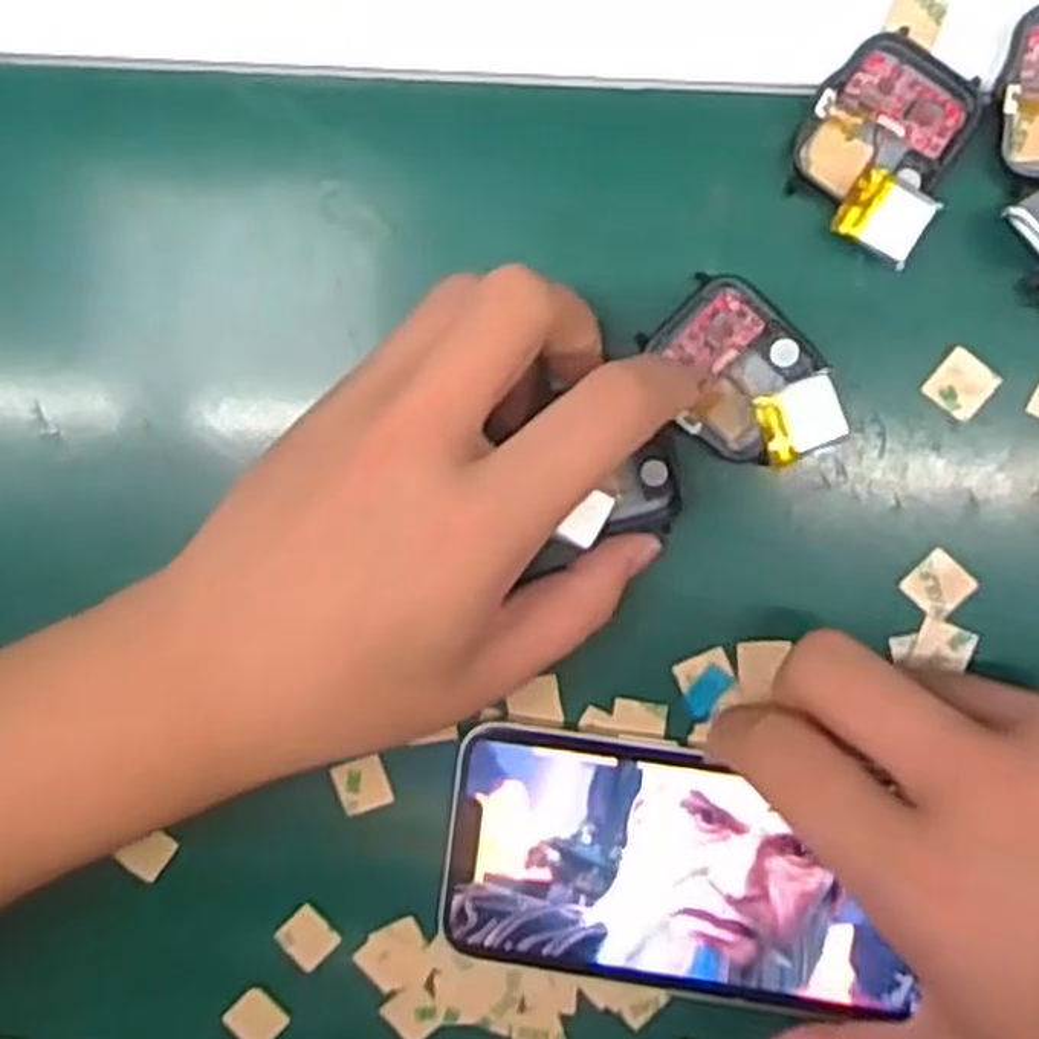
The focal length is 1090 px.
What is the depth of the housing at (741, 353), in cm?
29.1
